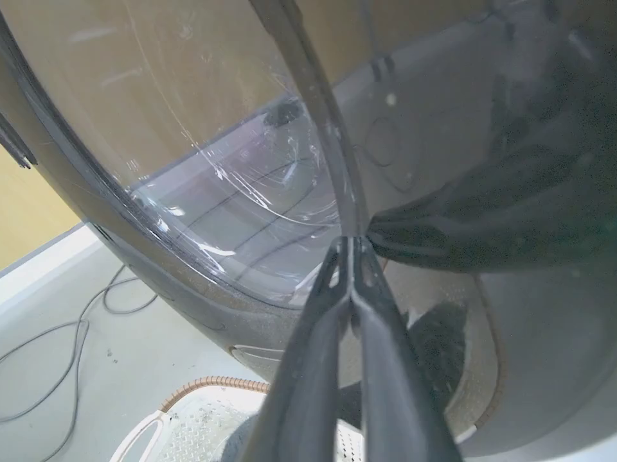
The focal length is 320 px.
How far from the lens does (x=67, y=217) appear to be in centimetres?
98.7

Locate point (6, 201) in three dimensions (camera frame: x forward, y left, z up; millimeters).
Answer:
(865, 774, 75)

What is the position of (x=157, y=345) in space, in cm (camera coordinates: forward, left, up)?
(70.8, 32.1, -24.5)

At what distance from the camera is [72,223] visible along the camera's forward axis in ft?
3.294

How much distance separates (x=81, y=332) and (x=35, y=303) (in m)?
0.239

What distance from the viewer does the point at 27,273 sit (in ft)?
3.147

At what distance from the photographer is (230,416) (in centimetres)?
49.2

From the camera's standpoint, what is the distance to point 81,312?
0.840m

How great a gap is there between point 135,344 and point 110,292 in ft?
0.723

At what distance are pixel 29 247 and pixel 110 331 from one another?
0.406m

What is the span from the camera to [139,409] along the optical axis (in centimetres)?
61.2

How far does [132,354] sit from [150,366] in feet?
0.209

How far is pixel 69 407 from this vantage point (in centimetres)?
65.1

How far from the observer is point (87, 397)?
25.84 inches

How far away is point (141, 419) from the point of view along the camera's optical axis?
59.8 cm

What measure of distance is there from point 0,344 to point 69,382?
0.961 feet

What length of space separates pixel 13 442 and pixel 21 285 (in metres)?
0.490

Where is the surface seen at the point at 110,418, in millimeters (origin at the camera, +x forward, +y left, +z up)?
(614, 367, -348)
